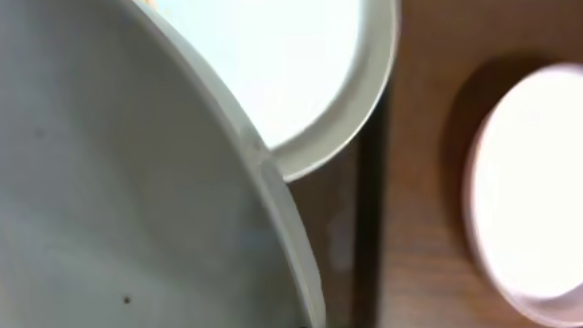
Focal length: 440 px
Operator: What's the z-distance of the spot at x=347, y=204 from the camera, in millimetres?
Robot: 261 mm
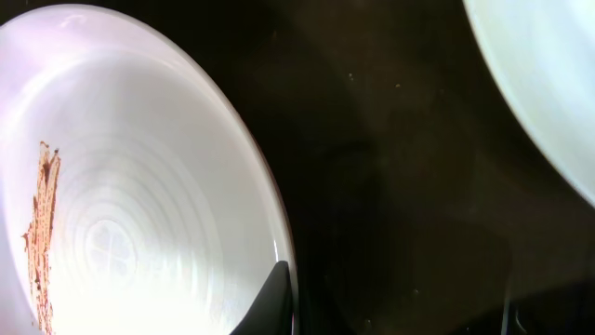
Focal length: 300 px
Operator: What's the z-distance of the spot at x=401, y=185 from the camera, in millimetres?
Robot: 92 mm
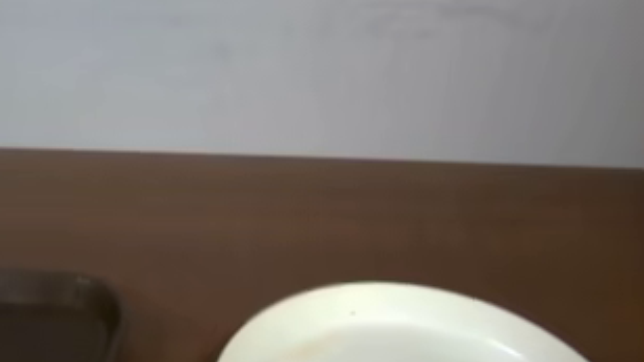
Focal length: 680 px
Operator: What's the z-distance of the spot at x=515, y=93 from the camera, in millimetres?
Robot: 606 mm
